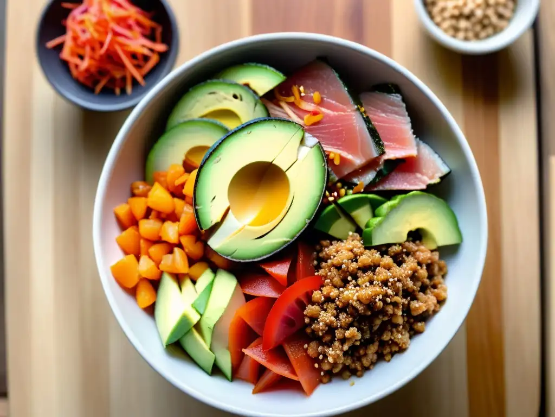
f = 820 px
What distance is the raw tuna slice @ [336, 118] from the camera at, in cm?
50
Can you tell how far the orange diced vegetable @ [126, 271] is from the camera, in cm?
50
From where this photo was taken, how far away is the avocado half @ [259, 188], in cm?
51
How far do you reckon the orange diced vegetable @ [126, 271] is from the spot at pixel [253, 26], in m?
0.18
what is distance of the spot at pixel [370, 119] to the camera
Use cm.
51
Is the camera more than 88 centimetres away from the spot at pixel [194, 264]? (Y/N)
N
